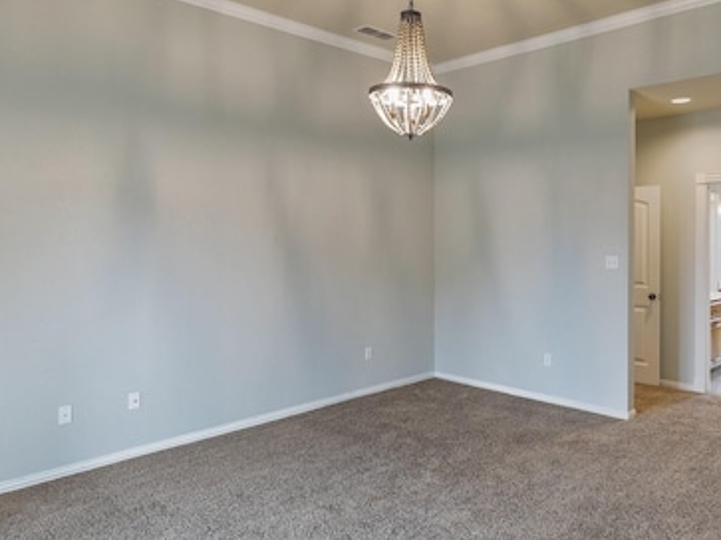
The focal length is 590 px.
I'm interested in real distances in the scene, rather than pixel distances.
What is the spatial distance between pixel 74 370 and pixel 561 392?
3778 millimetres

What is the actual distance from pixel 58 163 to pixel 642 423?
4.62 meters

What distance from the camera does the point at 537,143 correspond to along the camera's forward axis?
5284mm

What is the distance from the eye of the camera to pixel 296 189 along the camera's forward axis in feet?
17.2

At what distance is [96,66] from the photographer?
4261mm

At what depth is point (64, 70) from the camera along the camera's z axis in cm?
414

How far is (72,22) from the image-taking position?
416cm

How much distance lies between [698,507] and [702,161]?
11.8 ft

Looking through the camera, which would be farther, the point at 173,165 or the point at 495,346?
the point at 495,346

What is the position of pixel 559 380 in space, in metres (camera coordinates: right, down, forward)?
(1.83, 1.01, 5.24)

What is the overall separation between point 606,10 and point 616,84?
59 cm

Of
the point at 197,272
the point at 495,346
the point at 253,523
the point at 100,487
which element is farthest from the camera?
the point at 495,346

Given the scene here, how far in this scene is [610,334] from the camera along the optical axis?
4792 millimetres

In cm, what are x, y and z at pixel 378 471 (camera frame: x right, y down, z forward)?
(15, 131, 399)

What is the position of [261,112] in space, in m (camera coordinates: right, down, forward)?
(-0.77, -1.30, 5.03)

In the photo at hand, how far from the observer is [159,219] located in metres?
4.56

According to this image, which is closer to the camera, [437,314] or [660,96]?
[660,96]

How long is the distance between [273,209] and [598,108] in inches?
114

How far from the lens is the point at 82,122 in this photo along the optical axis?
4.22m

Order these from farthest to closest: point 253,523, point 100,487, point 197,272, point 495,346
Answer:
point 495,346
point 197,272
point 100,487
point 253,523

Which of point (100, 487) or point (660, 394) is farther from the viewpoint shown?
point (660, 394)

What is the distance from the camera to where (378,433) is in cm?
472

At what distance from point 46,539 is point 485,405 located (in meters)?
3.28
